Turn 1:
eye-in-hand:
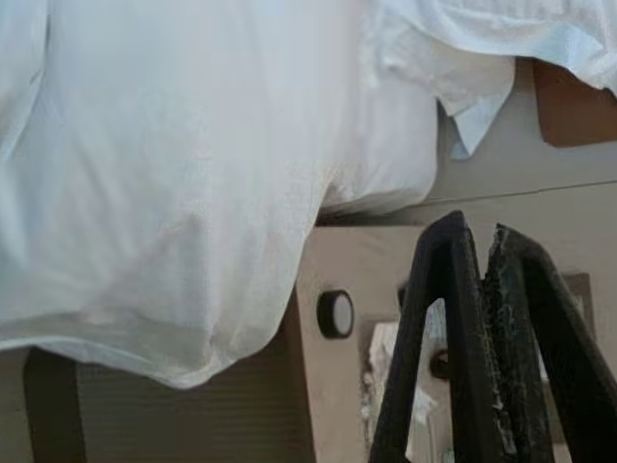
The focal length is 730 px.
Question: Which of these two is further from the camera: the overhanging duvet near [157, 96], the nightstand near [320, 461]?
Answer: the nightstand

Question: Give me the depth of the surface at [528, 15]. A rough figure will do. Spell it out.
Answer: thirty-three inches

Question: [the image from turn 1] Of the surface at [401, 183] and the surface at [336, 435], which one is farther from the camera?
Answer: the surface at [401, 183]

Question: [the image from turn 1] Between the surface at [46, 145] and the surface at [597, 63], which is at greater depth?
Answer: the surface at [597, 63]

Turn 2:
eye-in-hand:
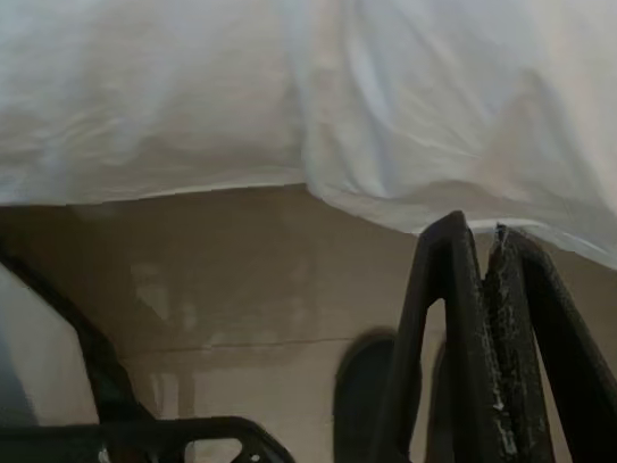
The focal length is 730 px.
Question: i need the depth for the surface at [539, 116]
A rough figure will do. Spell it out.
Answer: seventeen inches

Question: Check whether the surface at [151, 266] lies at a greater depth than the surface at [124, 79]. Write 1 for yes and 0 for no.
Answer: 1

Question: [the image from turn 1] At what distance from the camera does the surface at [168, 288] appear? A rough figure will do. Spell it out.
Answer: twenty inches

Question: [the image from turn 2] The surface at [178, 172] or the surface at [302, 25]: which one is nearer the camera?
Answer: the surface at [302, 25]

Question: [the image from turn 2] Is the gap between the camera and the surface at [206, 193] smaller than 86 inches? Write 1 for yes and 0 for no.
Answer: 1

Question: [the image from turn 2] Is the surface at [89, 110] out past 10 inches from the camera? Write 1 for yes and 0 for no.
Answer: 1

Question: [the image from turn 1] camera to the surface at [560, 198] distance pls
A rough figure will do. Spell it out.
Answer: forty-six inches

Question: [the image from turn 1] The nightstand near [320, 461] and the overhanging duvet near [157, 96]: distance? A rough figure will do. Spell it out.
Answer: twenty inches

